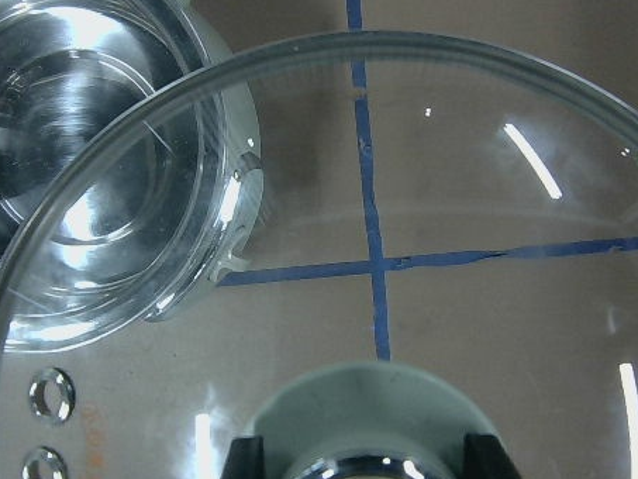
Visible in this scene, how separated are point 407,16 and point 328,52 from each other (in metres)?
0.29

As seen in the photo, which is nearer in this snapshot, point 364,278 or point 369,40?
point 369,40

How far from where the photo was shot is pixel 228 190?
1.224 ft

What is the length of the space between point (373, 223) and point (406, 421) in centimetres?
33.4

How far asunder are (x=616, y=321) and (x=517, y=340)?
2.90 inches

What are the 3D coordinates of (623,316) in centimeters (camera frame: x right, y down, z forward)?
(22.6, 5.7, 48.4)

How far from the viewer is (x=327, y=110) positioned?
0.47m

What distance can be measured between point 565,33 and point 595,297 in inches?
7.67

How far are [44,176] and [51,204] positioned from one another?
0.875ft

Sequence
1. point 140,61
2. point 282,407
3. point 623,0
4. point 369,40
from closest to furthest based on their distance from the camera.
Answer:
1. point 282,407
2. point 369,40
3. point 140,61
4. point 623,0

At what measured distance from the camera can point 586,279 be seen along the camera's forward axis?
483 millimetres

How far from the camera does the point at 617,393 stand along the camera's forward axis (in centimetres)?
48.7

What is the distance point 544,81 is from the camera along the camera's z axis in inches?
7.90

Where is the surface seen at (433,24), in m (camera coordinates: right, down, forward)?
(0.083, -0.156, 0.469)

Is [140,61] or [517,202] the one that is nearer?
[140,61]

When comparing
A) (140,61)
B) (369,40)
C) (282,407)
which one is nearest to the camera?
(282,407)

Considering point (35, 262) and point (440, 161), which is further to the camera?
point (440, 161)

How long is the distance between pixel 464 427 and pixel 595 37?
0.40 metres

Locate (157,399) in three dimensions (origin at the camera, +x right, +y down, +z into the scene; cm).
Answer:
(-11.7, 11.5, 47.1)

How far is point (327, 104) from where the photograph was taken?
1.554 ft

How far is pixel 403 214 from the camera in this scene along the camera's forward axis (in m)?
0.48

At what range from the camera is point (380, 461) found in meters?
0.14

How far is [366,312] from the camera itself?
0.49 metres
